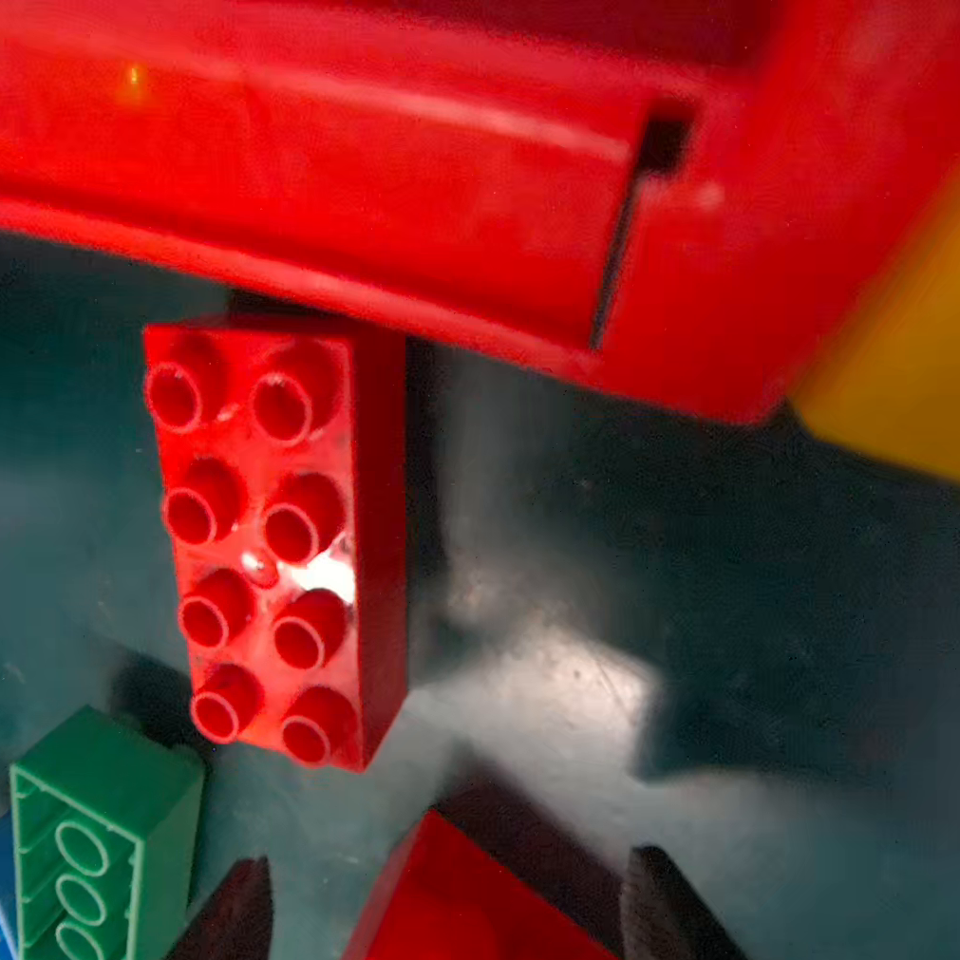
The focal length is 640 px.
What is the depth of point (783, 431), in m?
0.08
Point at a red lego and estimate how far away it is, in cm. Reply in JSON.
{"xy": [272, 397], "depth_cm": 8.0}
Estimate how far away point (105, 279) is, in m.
0.11
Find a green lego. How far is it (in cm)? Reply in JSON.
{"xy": [101, 789], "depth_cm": 12.6}
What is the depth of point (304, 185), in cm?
5.5
